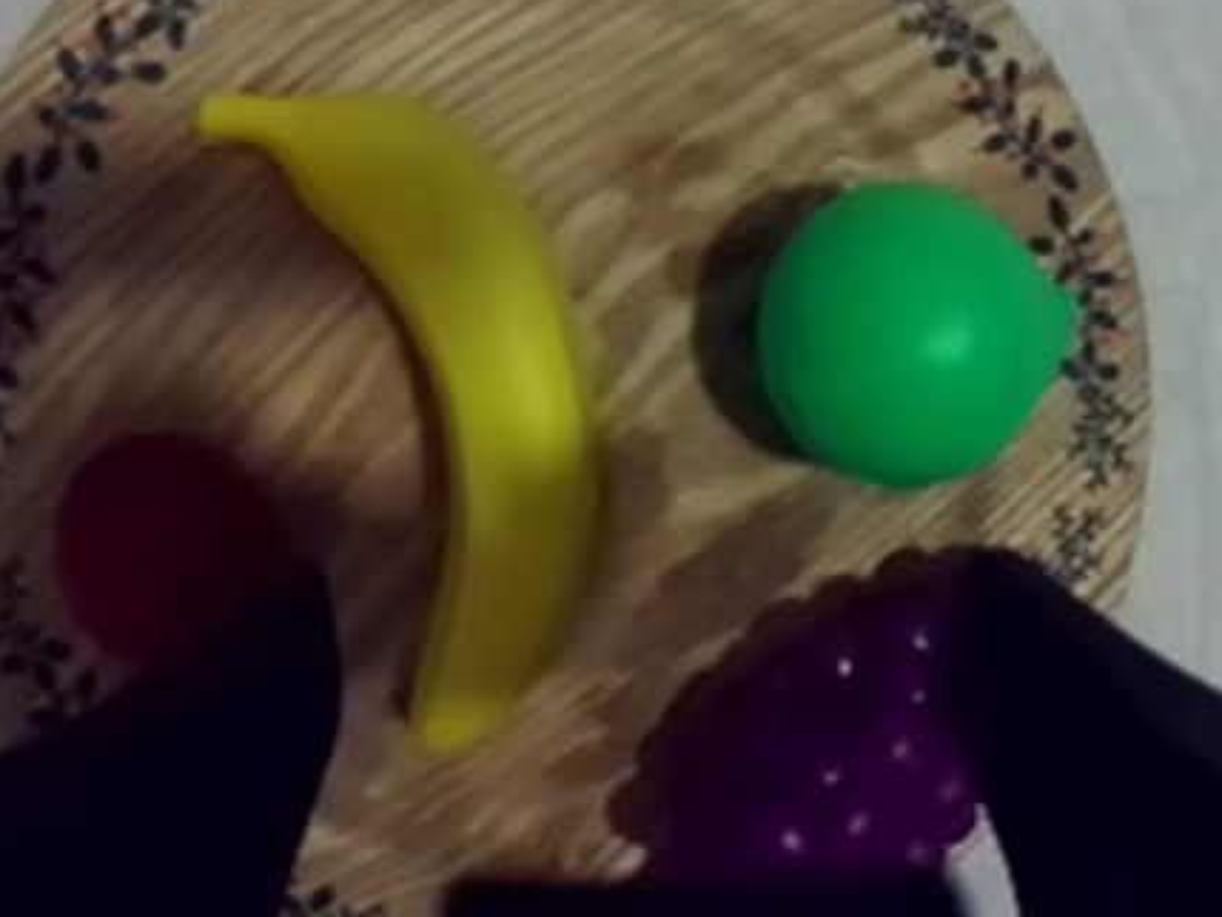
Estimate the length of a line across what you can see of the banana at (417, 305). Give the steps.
Actual size ≈ 13.5 cm
Edges: (342, 95), (544, 658)
Size in pixels = √((544 - 342)² + (658 - 95)²) = 598 px
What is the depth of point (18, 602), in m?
0.231
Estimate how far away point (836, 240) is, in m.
0.236
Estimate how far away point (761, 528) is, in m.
0.283
